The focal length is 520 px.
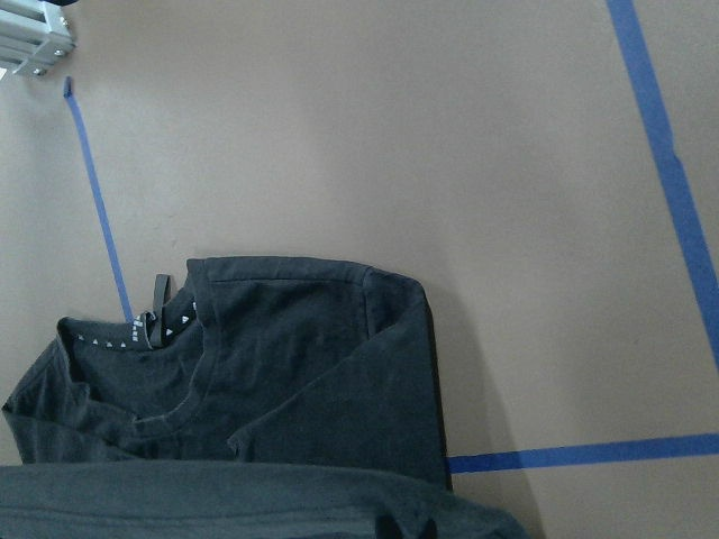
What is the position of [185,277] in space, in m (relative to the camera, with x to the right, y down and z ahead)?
(-0.133, 0.008, 0.394)

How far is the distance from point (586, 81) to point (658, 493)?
0.199 m

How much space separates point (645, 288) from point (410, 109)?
152mm

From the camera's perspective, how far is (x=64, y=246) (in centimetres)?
46.8

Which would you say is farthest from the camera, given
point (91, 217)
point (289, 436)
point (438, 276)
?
point (91, 217)

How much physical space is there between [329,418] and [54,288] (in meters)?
0.316

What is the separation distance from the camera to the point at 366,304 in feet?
1.015

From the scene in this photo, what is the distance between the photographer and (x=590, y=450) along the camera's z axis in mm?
261

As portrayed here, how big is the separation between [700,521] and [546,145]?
191 mm

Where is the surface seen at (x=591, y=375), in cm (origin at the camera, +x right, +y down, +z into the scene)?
(11.4, 5.3, 25.7)

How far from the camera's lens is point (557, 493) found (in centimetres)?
27.1

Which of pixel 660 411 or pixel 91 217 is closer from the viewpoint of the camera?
pixel 660 411

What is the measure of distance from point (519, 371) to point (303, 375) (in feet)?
0.454

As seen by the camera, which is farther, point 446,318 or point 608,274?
point 446,318

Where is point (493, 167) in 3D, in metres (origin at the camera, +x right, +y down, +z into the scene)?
(0.070, -0.052, 0.272)

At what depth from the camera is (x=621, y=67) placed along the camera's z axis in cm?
23.9

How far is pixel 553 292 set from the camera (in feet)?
0.863

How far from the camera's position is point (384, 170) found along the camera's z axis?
302 millimetres

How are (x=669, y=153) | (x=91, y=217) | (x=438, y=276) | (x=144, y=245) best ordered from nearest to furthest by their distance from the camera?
(x=669, y=153), (x=438, y=276), (x=144, y=245), (x=91, y=217)

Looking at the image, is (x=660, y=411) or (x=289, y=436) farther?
(x=289, y=436)

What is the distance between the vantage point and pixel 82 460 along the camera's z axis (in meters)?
0.473

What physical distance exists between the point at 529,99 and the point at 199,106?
230 mm

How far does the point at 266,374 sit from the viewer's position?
356mm
